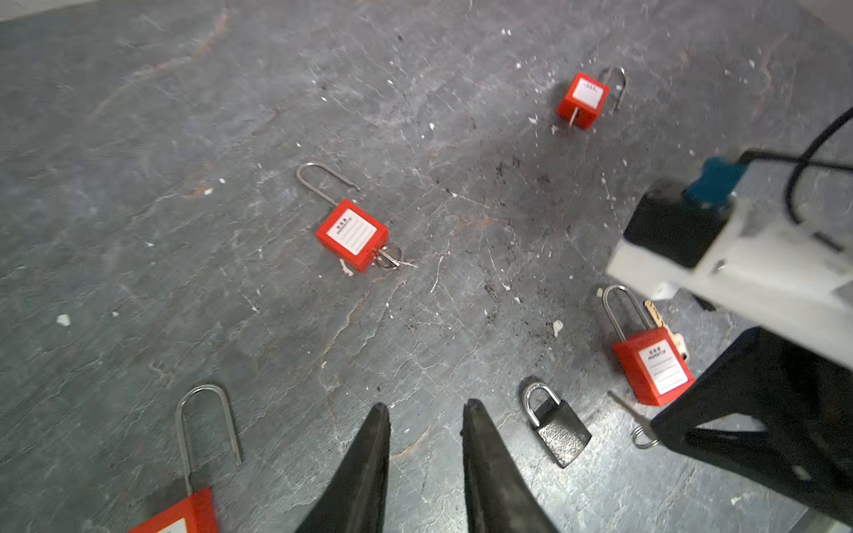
Tell me the coordinates of the red padlock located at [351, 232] in the camera's frame of reference, where the axes are x right, y down, z forward, in centimetres.
-6.0, -1.6, 24.0
Give three numbers, x, y, z, in centimetres: the position of the lock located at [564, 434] relative to the camera, with axes x right, y down, z forward.
9.9, 12.1, 21.3
